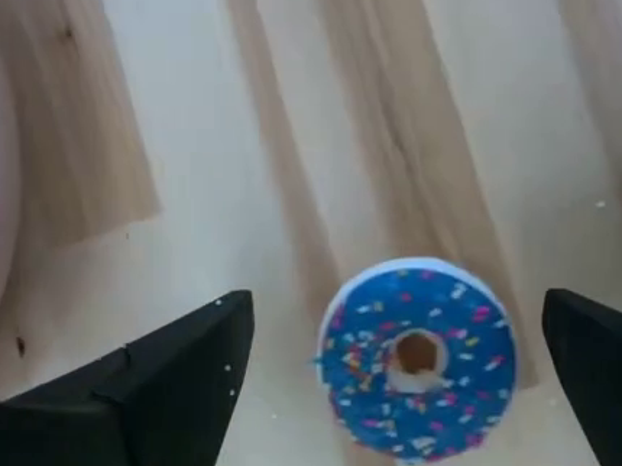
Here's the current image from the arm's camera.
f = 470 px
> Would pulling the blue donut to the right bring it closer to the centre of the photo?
No
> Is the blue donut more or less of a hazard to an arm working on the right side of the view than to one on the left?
More
